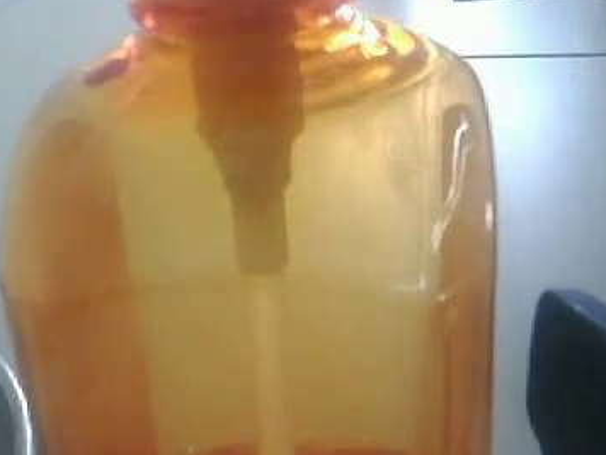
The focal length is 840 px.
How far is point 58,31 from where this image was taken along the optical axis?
2.660ft

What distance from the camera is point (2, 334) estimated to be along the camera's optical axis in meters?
0.40

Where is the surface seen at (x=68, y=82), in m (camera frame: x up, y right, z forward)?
(0.117, -0.189, 0.659)

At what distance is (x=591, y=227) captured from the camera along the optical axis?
46.2 centimetres

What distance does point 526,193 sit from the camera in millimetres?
496

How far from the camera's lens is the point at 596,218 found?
469mm

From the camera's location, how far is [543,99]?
0.60 m

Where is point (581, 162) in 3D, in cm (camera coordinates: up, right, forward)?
(4.0, 16.8, 52.4)

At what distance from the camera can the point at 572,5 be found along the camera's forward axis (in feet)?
2.56

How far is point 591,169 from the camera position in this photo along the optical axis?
0.52 metres

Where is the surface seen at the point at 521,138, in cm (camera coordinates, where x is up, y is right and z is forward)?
(5.8, 14.1, 55.5)

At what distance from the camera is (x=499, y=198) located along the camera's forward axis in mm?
492
